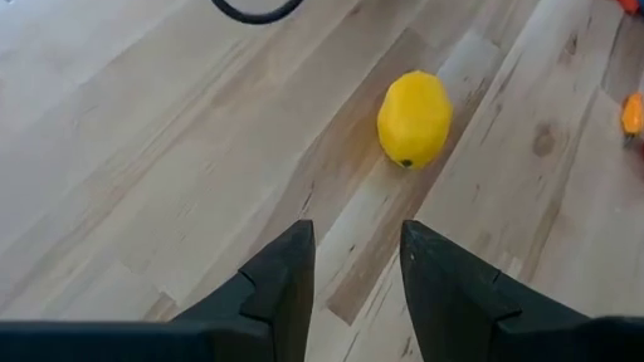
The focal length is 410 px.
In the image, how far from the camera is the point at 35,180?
0.226 m

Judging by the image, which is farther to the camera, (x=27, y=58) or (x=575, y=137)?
(x=575, y=137)

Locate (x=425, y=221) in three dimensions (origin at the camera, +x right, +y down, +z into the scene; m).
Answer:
(0.072, 0.028, 0.284)

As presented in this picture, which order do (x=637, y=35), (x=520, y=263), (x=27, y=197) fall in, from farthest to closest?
(x=637, y=35)
(x=520, y=263)
(x=27, y=197)

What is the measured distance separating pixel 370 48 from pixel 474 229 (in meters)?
0.160

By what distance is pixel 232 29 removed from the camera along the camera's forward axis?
0.292 metres

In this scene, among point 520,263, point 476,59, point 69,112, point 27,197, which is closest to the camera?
point 27,197

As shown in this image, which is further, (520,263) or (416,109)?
(520,263)

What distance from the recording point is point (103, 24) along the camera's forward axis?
0.266m

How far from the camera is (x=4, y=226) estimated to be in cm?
21.4

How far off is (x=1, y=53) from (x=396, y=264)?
27.7cm

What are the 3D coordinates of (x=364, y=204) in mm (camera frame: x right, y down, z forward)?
(28, 16, 276)

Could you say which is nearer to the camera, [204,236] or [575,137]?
[204,236]

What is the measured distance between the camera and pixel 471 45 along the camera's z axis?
13.94 inches

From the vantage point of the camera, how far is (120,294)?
0.720 feet

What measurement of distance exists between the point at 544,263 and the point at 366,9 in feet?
0.796

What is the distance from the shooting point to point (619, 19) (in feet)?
1.412

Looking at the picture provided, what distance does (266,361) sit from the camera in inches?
2.12

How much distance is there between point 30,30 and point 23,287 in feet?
0.516

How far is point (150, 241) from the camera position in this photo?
0.232 metres

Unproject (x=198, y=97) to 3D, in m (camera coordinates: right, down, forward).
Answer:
(-0.082, -0.055, 0.268)

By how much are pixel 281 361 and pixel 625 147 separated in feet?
1.371

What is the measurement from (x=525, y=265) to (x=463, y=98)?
0.138 metres
